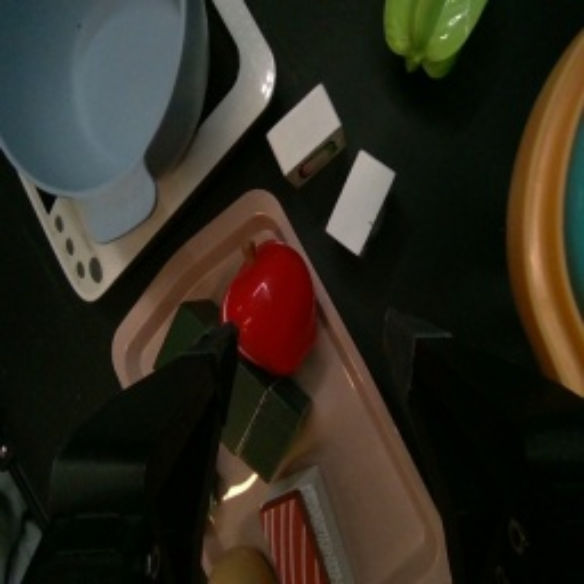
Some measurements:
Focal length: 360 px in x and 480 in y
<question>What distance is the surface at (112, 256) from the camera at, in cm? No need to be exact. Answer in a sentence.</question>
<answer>It's about 23 cm away.</answer>
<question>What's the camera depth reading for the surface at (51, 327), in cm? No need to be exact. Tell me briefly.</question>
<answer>Close to 27 cm.</answer>
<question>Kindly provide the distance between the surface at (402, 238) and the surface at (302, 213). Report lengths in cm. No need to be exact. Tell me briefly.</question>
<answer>Roughly 6 cm in a straight line.</answer>
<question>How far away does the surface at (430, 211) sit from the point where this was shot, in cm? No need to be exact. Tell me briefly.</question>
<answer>Roughly 20 cm from the viewpoint.</answer>
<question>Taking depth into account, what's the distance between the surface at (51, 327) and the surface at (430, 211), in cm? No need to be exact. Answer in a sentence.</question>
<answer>I get 28 cm.</answer>
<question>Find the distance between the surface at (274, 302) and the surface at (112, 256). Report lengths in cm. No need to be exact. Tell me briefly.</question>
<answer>Looks like 12 cm.</answer>
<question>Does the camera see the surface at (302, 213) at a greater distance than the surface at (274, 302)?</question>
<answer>Yes.</answer>
